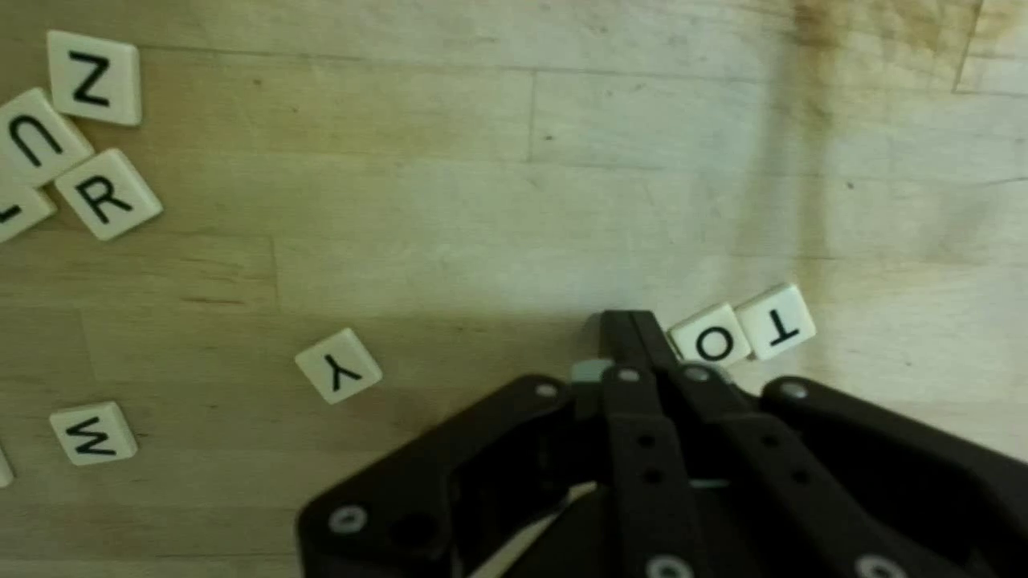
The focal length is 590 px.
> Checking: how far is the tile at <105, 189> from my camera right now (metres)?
0.150 metres.
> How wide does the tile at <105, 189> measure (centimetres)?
Approximately 2.0 centimetres.
